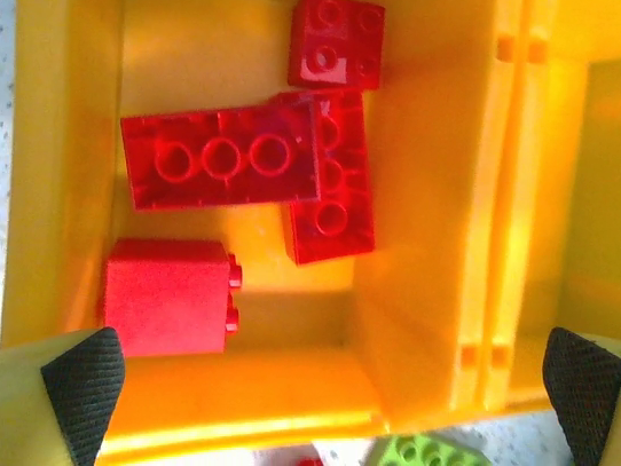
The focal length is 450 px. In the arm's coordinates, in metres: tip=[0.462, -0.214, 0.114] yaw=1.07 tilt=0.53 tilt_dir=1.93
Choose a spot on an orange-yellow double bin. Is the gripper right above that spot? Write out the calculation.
Orange-yellow double bin: pixel (64, 88)
Where the gripper would land: (252, 256)
Offset right in the picture ≈ -0.051 m
Offset up in the picture ≈ 0.056 m
Picture right, in the arm's axes = (cos(yaw), sin(yaw)) = (cos(1.07), sin(1.07)) = (0.480, 0.877)
Picture up, in the arm's axes = (-sin(yaw), cos(yaw)) = (-0.877, 0.480)
Move = offset right · picture right + offset up · picture up = -0.051 · (0.480, 0.877) + 0.056 · (-0.877, 0.480) = (-0.074, -0.018) m
Target = tip + move = (0.462, -0.214) + (-0.074, -0.018) = (0.388, -0.232) m
Length of the move = √((-0.074)² + (-0.018)²) = 0.076 m
Lined up (within 0.02 m)? 0.076 ≥ 0.02, so no
